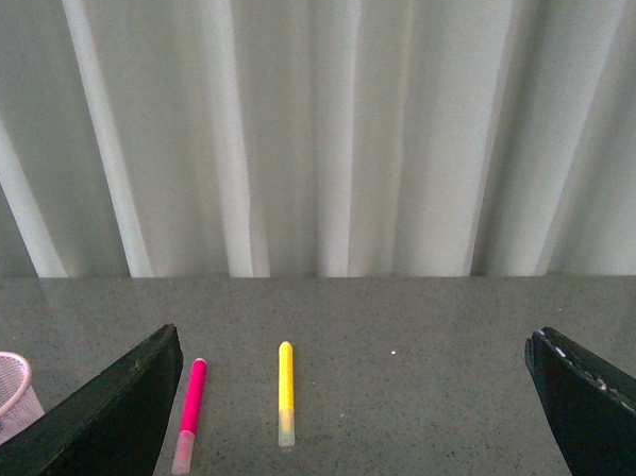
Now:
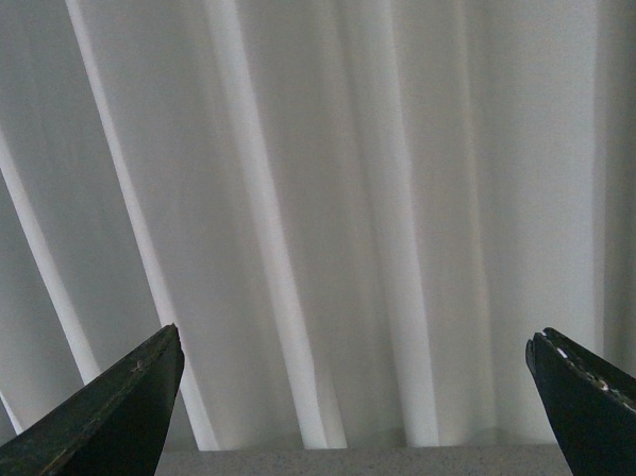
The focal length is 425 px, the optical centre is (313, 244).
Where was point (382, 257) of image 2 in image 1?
[322, 106]
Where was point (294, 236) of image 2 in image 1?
[247, 72]
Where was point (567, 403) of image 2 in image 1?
on the gripper
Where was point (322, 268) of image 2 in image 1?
[268, 109]
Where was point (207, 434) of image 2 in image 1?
[143, 264]
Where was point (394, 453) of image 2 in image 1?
[309, 281]
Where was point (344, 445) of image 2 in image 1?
[267, 275]
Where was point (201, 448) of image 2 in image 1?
[134, 275]
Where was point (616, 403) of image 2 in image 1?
on the gripper
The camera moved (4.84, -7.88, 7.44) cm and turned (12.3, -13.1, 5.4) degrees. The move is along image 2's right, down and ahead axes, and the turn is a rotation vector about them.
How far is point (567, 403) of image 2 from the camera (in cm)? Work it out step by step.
In image 1: it moves with the camera, so can't triangulate
Depth by eye ≈ 8.5 cm
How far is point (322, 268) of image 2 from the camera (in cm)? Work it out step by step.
In image 1: (268, 109)
Lens distortion: small
Without the rotation = (268, 109) rotated by (-12.3, 13.1, -5.4) degrees = (358, 205)
Disparity in y = 205 − 268 = -63 px
Pixels from centre = 205 − 244 = -39 px
Depth = (focal length × move down − pixels from centre × move ahead) ÷ disparity = (425 × (-7.88) − (-39) × 7.44) ÷ (-63) = (-3349 − (-290.16)) ÷ (-63) = -3058.84 ÷ (-63) = 48.6 cm
